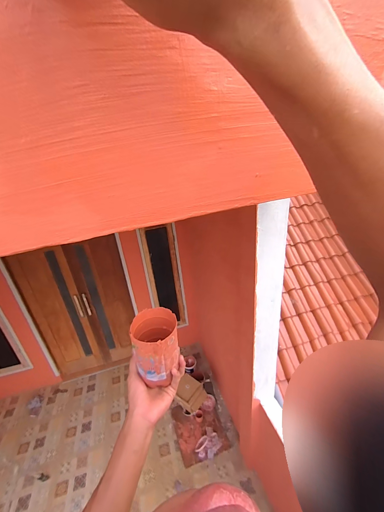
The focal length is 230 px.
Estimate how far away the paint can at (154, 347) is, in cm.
44.5
